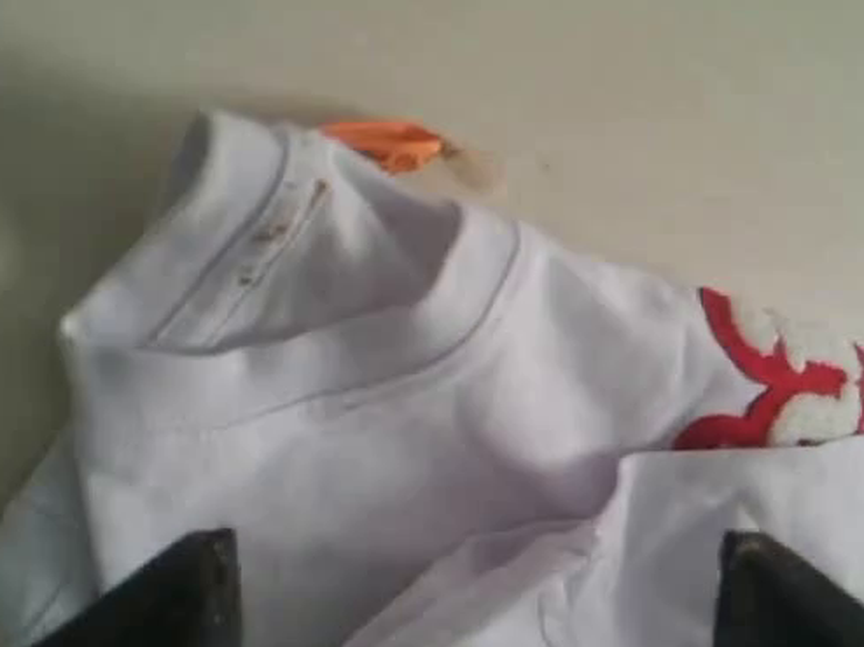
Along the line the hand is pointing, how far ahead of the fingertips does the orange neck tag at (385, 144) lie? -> approx. 14.0 cm
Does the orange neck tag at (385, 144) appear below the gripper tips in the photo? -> no
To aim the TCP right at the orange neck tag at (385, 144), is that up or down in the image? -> up
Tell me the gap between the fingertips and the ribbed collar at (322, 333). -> approx. 11.4 cm
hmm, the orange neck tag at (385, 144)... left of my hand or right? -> left
